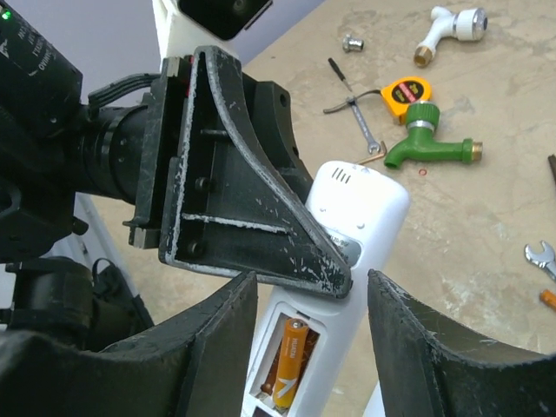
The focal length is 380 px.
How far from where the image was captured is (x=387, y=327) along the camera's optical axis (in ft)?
0.329

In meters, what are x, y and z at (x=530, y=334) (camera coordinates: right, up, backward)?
(0.219, -0.109, -0.303)

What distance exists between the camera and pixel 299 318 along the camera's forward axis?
16.9cm

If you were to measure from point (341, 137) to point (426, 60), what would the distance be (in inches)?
6.09

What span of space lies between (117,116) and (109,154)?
0.021m

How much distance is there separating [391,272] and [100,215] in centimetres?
44.6

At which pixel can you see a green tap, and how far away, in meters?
(426, 148), 0.410 meters

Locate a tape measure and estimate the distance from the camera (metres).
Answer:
(405, 89), 0.465 metres

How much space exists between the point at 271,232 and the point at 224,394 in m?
0.080

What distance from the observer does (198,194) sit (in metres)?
0.178

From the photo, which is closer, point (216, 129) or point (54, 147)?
point (216, 129)

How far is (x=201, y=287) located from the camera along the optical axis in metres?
0.462

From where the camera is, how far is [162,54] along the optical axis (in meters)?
0.183

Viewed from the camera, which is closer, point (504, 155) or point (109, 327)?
point (504, 155)

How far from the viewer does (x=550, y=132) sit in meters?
0.384

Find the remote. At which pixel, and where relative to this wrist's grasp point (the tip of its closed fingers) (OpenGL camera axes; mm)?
[357,213], offset (21, 26, -11)

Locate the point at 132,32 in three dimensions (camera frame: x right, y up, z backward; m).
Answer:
(-0.207, 0.253, -0.564)

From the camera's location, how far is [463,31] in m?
0.477

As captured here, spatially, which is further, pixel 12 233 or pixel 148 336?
pixel 12 233

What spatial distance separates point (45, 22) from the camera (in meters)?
0.507
